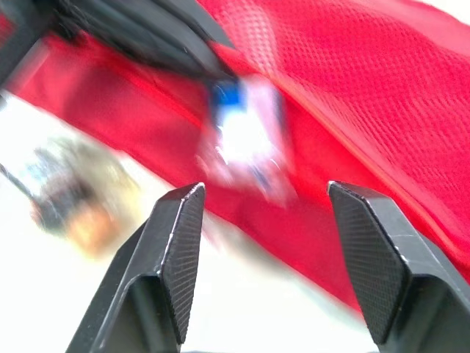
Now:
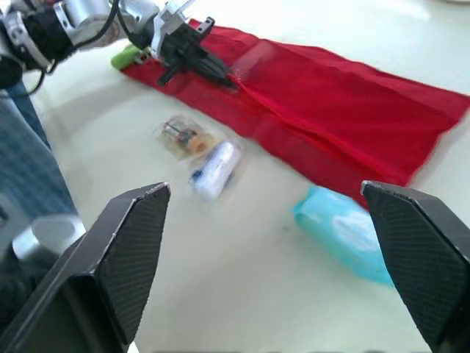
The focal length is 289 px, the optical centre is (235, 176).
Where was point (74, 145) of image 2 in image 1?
out of view
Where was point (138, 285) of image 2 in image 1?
on the gripper
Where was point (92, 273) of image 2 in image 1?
on the gripper
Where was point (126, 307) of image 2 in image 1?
on the gripper
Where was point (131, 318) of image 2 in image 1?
on the gripper
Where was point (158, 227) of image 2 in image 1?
on the gripper
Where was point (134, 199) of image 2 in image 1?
on the gripper
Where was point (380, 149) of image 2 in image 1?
out of view
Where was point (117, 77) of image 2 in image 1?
out of view
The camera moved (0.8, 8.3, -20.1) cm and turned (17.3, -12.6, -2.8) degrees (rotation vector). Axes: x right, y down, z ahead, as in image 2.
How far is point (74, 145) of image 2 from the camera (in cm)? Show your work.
In image 1: out of view, so can't triangulate
Depth by eye: about 40.6 cm
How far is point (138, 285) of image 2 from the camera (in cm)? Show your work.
In image 1: it moves with the camera, so can't triangulate
Depth by eye: about 7.2 cm
